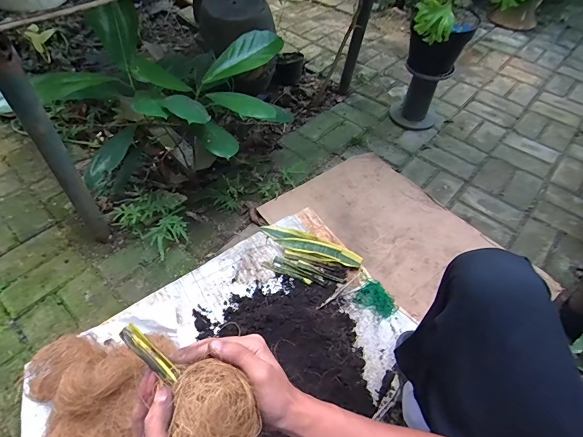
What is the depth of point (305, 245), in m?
0.946
